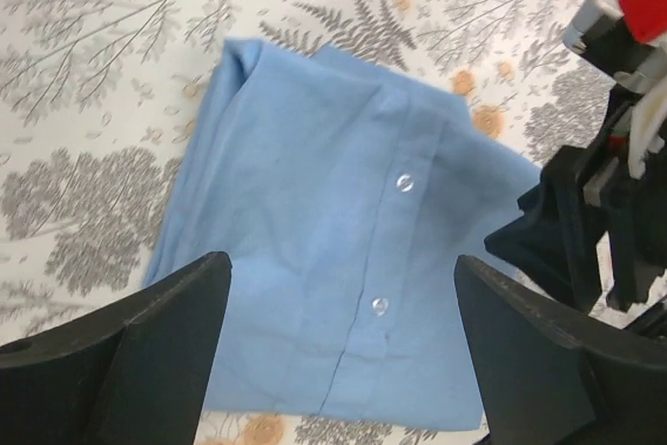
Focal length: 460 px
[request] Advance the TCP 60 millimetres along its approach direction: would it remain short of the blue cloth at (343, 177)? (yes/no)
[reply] Yes.
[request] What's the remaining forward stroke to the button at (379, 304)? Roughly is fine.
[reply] Roughly 6 centimetres.
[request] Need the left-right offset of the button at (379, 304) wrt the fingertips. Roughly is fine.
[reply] 2 centimetres right.
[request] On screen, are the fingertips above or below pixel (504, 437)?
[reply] Above.
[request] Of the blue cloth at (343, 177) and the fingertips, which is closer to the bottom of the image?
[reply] The fingertips.
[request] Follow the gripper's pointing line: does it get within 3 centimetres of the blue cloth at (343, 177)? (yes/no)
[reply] No.
